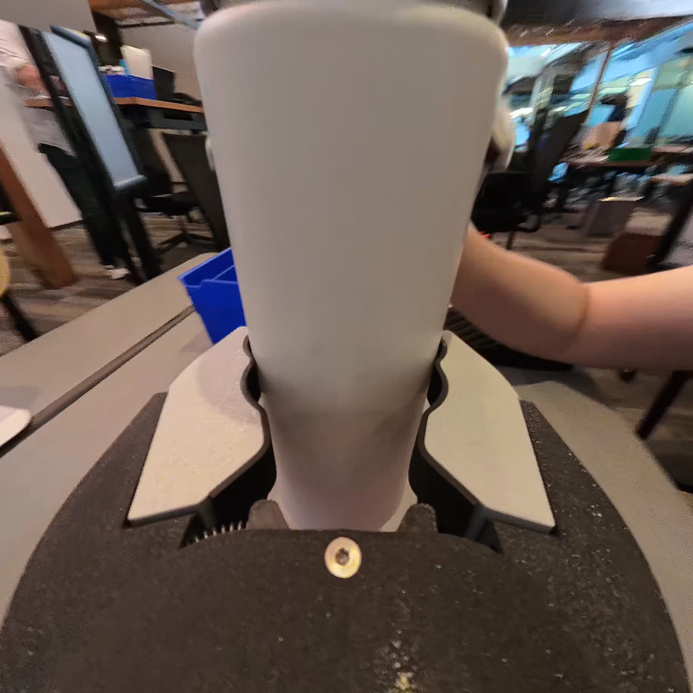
The image puts point (137, 291) at a depth of 0.59 metres.
Point (447, 303) appears at a camera distance of 0.09 metres.
Point (629, 29) is at a depth of 4.59 metres.
For point (674, 120) versus point (25, 232), closer to the camera is point (25, 232).
The image puts point (543, 52) at a depth of 4.95 metres.
From the viewpoint of this photo, point (384, 77) is 0.05 metres away.
